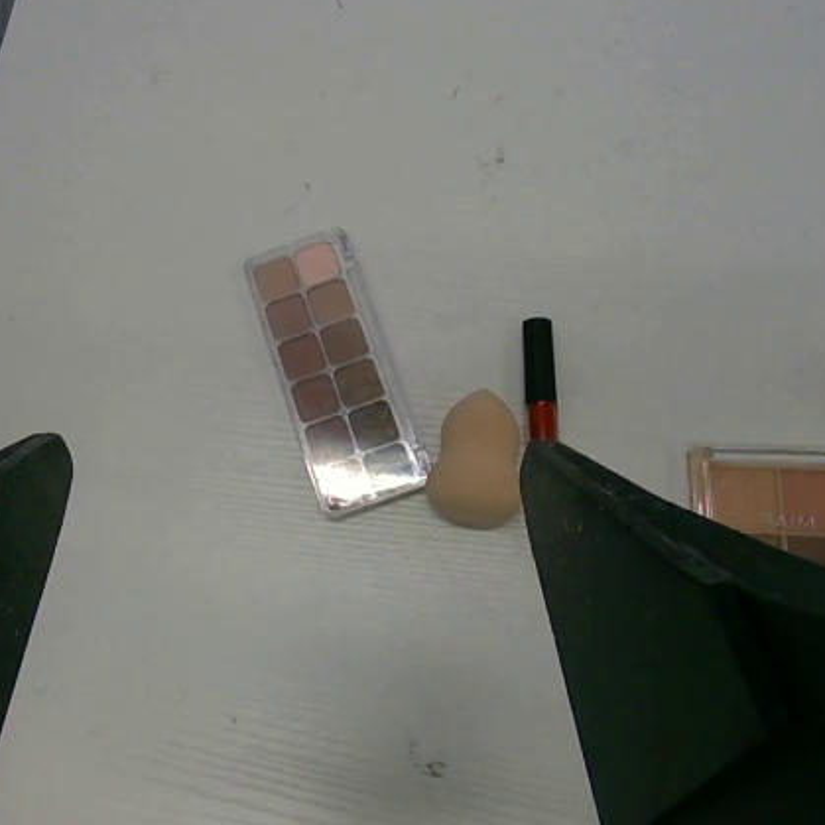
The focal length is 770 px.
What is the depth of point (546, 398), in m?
0.329
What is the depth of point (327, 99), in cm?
39.8
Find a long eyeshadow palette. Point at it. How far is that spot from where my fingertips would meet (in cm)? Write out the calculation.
Where the fingertips would meet: at (294, 452), depth ≈ 14.9 cm
Long eyeshadow palette: at (333, 363), depth ≈ 35.4 cm
Ahead = object depth - fingertip depth = 35.4 - 14.9 = 20.5 cm
Right of the fingertips ≈ 1.1 cm
Down from the fingertips ≈ -1.8 cm
Distance = √(ahead² + right² + down²) = √(20.5² + 1.1² + (-1.8)²) = 20.6 cm
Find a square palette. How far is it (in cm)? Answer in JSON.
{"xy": [800, 499], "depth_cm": 30.7}
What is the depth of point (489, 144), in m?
0.377
